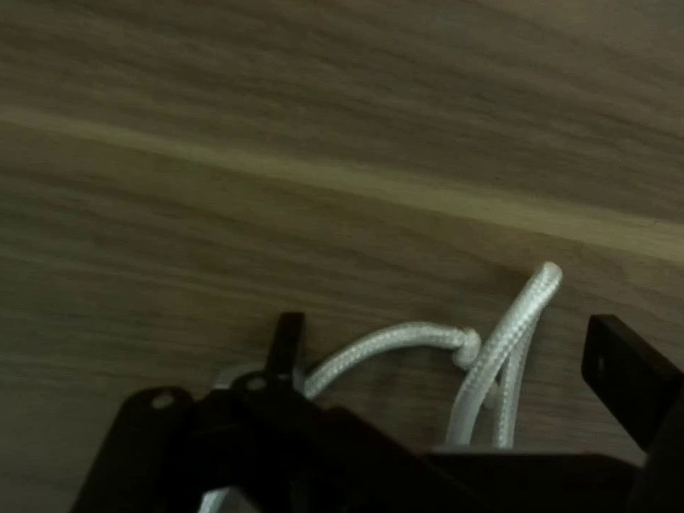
Does the camera see point (450, 350) from a shorter distance than point (339, 442)? Format: JSON
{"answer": false}

Along the viewing direction, how far away is point (562, 85)? Measure in cm. Format: JSON
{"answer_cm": 14.6}

Quick one: depth of point (655, 271)? Measure in cm. Format: JSON
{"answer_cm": 17.4}

Depth of point (554, 136) from the viewer? Measure in cm. Format: JSON
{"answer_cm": 15.1}

Find the distance between point (475, 338) and the camera. Measure in cm. Format: JSON
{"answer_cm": 17.1}

Compute the norm of the vector from point (417, 193) to point (655, 271). Measure in cm. Format: JSON
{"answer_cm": 8.9}

how far is it point (554, 136) to point (475, 338)
Measure in cm. Format: JSON
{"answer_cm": 6.8}

I want to know how far point (417, 193) is from the camera. Measure in cm. Format: JSON
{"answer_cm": 15.1}

